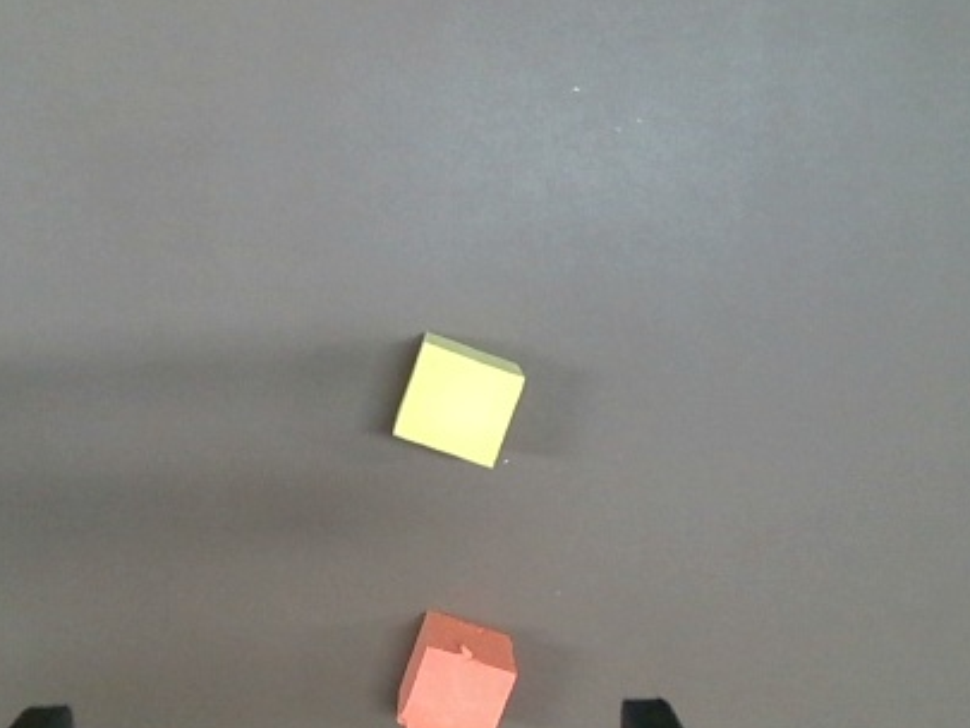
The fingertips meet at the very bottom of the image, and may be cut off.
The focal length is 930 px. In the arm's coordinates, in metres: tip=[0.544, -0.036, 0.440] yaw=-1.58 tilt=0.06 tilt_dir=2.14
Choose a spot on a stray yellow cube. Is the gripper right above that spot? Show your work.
Stray yellow cube: pixel (463, 391)
Where the gripper would land: (420, 382)
Error right in the image: about 0.025 m
Error up in the image: about -0.006 m
Image right, in the arm's axes = (cos(yaw), sin(yaw)) = (cos(-1.58), sin(-1.58)) = (-0.009, -1.000)
Image up, in the arm's axes = (-sin(yaw), cos(yaw)) = (1.000, -0.009)
Move = error right * image right + error up * image up = 0.025 * (-0.009, -1.000) + (-0.006) * (1.000, -0.009) = (-0.006, -0.025) m
Target = tip + move = (0.544, -0.036) + (-0.006, -0.025) = (0.538, -0.061) m
Distance to move = sqrt((-0.006)^2 + (-0.025)^2) = 0.026 m
Lined up (within 0.02 m)? 0.026 >= 0.02, so no
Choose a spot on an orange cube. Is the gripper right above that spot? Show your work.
Orange cube: pixel (463, 671)
Where the gripper would land: (420, 382)
Error right in the image: about 0.025 m
Error up in the image: about -0.181 m
Image right, in the arm's axes = (cos(yaw), sin(yaw)) = (cos(-1.58), sin(-1.58)) = (-0.009, -1.000)
Image up, in the arm's axes = (-sin(yaw), cos(yaw)) = (1.000, -0.009)
Move = error right * image right + error up * image up = 0.025 * (-0.009, -1.000) + (-0.181) * (1.000, -0.009) = (-0.181, -0.023) m
Target = tip + move = (0.544, -0.036) + (-0.181, -0.023) = (0.363, -0.059) m
Distance to move = sqrt((-0.181)^2 + (-0.023)^2) = 0.182 m
Lined up (within 0.02 m)? 0.182 >= 0.02, so no
